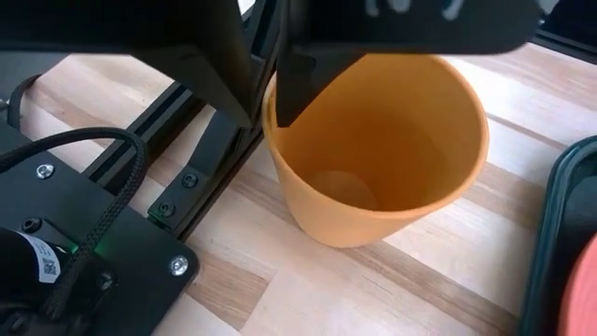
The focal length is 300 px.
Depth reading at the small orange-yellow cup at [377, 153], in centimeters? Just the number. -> 16.4
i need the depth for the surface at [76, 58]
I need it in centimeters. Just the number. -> 27.4
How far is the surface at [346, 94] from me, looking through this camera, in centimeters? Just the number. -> 13.7
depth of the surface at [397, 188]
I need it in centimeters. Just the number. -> 15.7
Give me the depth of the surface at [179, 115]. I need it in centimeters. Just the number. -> 22.4
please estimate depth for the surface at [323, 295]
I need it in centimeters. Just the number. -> 18.0
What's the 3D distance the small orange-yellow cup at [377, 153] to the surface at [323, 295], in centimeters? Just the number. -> 8.9
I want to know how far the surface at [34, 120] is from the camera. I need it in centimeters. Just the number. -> 23.5
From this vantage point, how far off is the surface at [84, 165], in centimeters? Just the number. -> 21.2
